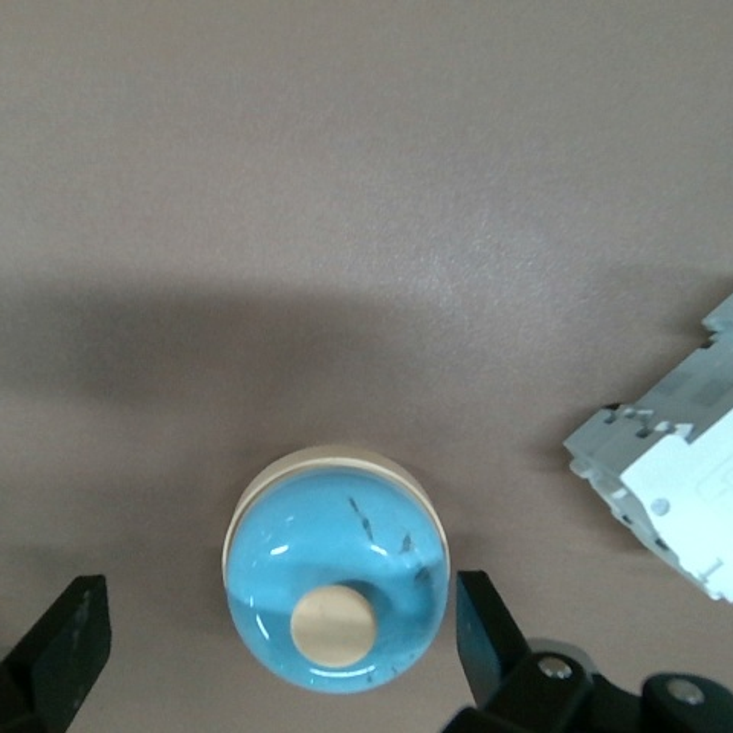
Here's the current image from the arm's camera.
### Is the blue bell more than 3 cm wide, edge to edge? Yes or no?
yes

